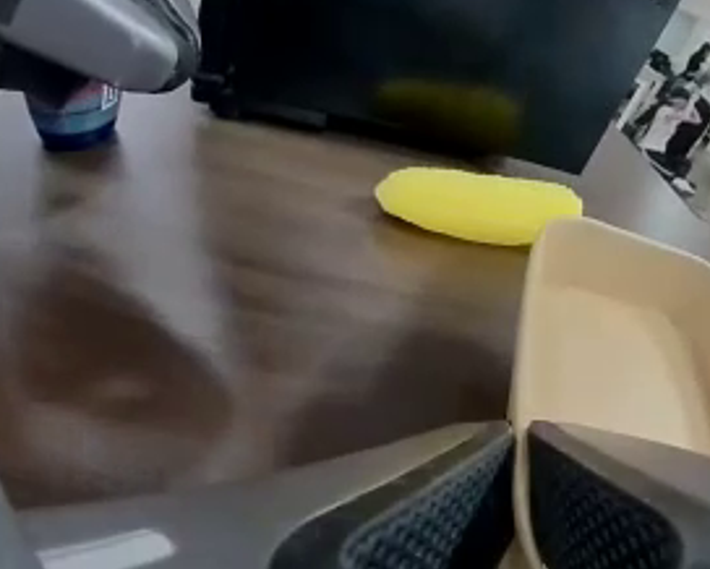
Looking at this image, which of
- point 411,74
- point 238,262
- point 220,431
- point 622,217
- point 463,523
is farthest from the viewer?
point 622,217

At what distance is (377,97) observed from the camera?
33.3 centimetres

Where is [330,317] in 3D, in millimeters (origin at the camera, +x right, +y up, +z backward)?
(-13, -17, -223)

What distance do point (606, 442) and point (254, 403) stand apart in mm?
145

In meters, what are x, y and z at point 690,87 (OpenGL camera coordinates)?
(3.503, 2.150, -2.853)

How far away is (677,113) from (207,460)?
4.68 meters

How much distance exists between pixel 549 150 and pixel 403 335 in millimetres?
275

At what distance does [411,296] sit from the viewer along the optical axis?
0.24m

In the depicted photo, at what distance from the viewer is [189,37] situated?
0.417 ft

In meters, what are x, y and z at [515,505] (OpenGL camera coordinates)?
(0.040, -0.065, -0.103)

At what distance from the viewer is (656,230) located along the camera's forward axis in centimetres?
37.1

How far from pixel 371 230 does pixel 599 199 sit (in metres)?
0.29

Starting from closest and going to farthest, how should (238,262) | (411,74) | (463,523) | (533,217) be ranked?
(463,523) < (238,262) < (533,217) < (411,74)

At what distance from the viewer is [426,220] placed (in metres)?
0.28

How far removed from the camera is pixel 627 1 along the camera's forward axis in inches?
9.09

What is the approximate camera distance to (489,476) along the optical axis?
9.8 cm

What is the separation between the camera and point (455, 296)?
24.8 cm

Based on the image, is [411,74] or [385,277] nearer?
[385,277]

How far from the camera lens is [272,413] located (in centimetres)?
18.3

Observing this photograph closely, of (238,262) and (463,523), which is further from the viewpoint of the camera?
(238,262)

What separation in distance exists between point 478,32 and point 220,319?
0.28 meters

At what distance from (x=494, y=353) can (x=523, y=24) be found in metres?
0.27

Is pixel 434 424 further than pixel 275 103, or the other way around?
pixel 275 103
